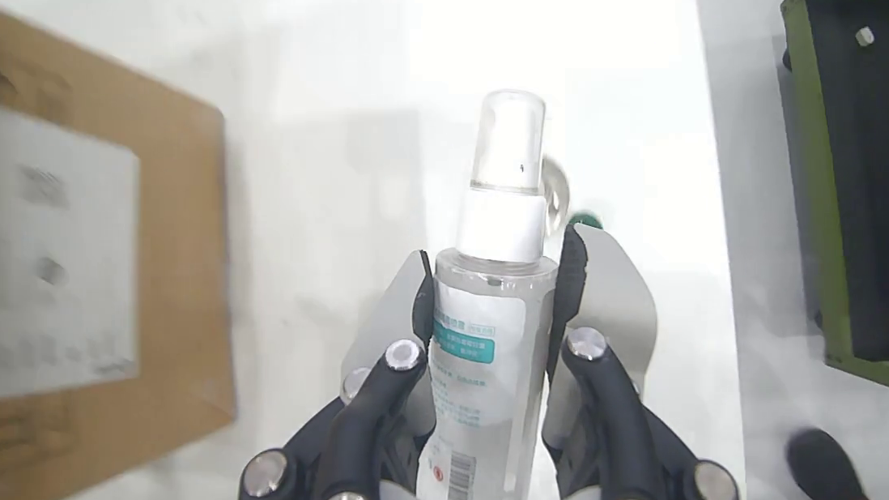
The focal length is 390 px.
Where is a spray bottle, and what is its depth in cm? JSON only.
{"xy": [493, 285], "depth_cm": 10.1}
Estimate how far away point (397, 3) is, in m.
0.260
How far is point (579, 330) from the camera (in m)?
0.088
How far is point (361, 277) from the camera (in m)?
0.264
